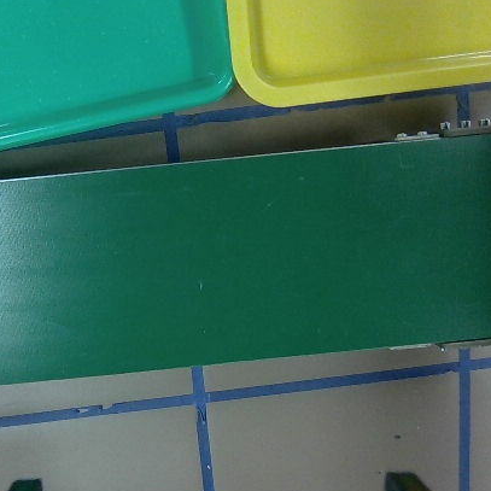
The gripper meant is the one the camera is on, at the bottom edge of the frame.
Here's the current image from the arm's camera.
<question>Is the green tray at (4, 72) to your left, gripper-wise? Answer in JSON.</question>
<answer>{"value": true}</answer>
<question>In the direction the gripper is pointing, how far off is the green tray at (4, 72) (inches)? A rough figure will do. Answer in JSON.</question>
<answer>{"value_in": 12}</answer>
